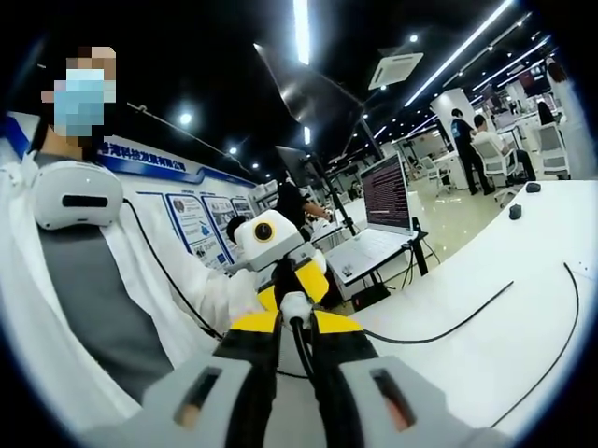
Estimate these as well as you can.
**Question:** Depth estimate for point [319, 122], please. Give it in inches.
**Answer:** 26.7 inches

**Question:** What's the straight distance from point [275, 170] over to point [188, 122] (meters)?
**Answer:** 2.886 meters

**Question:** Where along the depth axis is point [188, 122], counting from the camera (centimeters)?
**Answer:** 231.8 centimeters

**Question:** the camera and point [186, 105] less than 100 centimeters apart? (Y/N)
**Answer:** N

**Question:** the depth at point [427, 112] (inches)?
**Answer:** 178.5 inches

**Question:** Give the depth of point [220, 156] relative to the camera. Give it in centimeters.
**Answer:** 358.9 centimeters

